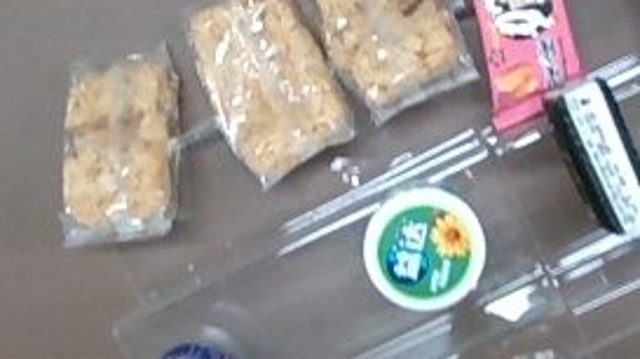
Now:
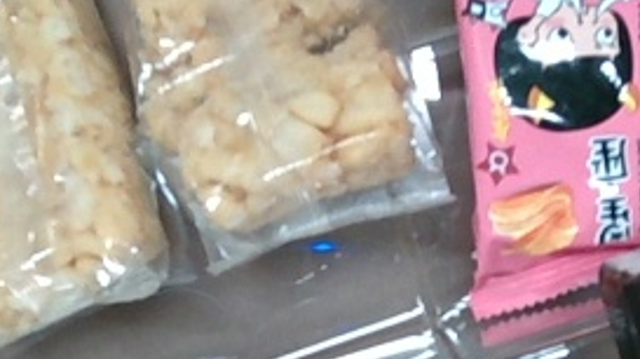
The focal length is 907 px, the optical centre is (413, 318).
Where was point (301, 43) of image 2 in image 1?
[399, 9]
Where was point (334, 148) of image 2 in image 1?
[423, 62]
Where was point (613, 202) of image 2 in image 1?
[550, 68]
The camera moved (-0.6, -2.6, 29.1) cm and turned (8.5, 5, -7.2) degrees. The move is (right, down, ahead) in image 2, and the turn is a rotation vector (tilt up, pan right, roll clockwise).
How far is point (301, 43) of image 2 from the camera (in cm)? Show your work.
In image 1: (399, 9)
Lens distortion: small
Corrected for the turn = (399, 9) rotated by (-8.5, -5, 7.2) degrees = (351, 148)
Parallax in y = 148 − 43 = 105 px
Pixels from centre = 148 − 318 = -170 px
Depth = (focal length × move down − pixels from centre × move ahead) / parallax = (907 × (-2.6) − (-170) × 29.1) / 105 = (-2358.2 − (-4947)) / 105 = 2588.8 / 105 = 24.7 cm
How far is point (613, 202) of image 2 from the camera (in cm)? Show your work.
In image 1: (550, 68)
Lens distortion: small
Corrected for the turn = (550, 68) rotated by (-8.5, -5, 7.2) degrees = (488, 223)
Parallax in x = 488 − 613 = -125 px
Pixels from centre = 488 − 413 = 75 px
Depth = (focal length × move right − pixels from centre × move ahead) / parallax = (907 × (-0.6) − 75 × 29.1) / (-125) = (-544.2 − 2182.5) / (-125) = -2726.7 / (-125) = 21.8 cm
